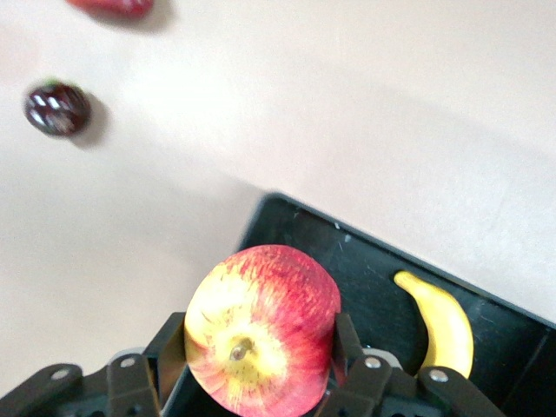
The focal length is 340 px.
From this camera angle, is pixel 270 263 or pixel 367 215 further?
pixel 367 215

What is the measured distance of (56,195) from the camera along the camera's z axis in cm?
40.7

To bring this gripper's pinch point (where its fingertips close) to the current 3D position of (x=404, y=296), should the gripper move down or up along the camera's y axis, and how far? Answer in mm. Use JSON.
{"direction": "down", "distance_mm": 27}

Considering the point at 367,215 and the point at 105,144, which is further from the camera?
the point at 105,144

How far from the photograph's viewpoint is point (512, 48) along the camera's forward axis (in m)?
0.33

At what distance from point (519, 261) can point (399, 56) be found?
24.1cm

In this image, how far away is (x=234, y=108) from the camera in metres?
0.37

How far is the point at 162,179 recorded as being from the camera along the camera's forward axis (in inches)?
15.21

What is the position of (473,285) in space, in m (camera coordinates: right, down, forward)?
(0.200, 0.076, 0.345)

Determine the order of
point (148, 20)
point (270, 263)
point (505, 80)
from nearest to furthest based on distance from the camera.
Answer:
point (270, 263) → point (505, 80) → point (148, 20)

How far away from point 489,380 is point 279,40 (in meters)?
0.42

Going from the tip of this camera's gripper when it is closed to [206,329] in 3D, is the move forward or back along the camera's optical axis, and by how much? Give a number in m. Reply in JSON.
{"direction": "back", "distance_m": 0.025}

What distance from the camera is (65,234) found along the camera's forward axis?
409mm

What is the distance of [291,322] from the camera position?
13.4cm

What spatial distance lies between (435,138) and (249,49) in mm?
218

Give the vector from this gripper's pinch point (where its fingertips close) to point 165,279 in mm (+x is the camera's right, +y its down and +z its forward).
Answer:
(-125, 16, 230)

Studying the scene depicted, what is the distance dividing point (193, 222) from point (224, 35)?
0.21 metres

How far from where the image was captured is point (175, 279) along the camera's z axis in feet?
1.29

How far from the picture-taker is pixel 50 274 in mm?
416

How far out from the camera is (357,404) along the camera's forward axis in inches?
3.39

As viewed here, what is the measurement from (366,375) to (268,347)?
42 millimetres

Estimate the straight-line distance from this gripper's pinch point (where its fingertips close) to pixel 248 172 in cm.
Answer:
23.5

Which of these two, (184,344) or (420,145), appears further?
(420,145)

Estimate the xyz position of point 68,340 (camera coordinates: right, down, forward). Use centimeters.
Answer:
(-26.7, 16.2, 41.9)

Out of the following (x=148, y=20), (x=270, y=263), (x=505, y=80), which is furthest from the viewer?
(x=148, y=20)

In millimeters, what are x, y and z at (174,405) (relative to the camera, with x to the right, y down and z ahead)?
(-97, 176, 305)
